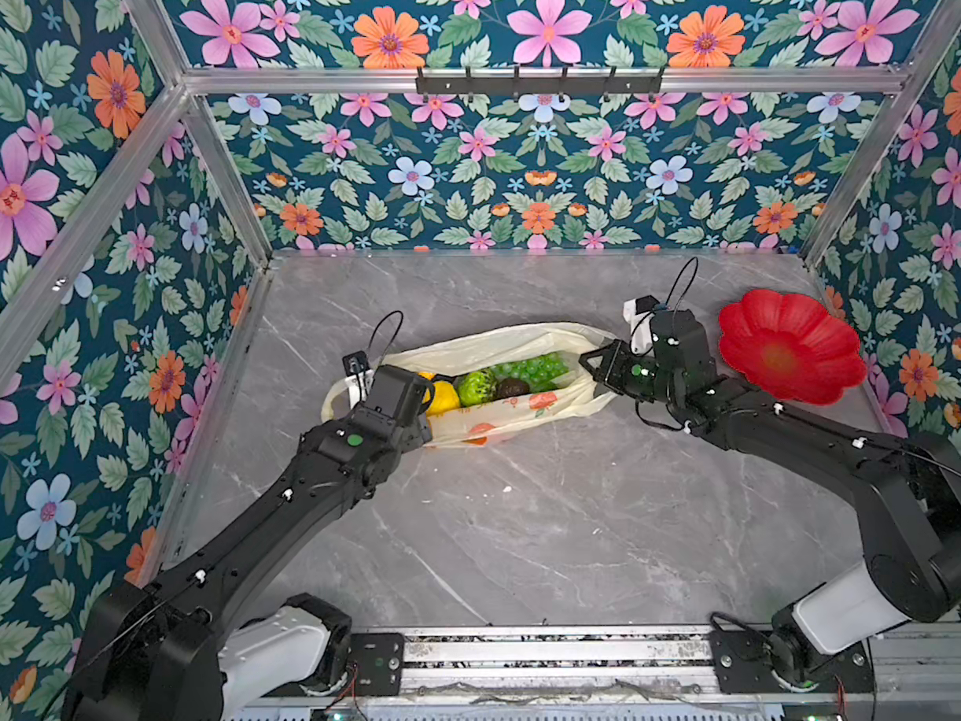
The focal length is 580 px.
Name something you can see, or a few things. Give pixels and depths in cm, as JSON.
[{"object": "aluminium base rail", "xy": [641, 690], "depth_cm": 73.7}, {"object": "black hook rack", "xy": [517, 84], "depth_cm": 93.5}]
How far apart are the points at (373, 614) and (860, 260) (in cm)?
105.9
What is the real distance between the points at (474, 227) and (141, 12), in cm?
65.5
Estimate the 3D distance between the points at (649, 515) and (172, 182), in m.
0.948
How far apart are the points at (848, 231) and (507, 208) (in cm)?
68.7
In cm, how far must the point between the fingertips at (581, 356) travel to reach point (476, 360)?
16.3
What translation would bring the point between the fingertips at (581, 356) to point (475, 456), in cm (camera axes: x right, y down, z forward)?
-16.8, 17.0, 5.2
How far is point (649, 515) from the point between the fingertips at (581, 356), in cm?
26.5
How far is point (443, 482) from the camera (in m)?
0.921
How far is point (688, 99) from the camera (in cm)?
100.3
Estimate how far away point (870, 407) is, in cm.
105.8
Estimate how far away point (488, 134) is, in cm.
105.7
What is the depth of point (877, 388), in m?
1.069
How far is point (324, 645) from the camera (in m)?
0.646
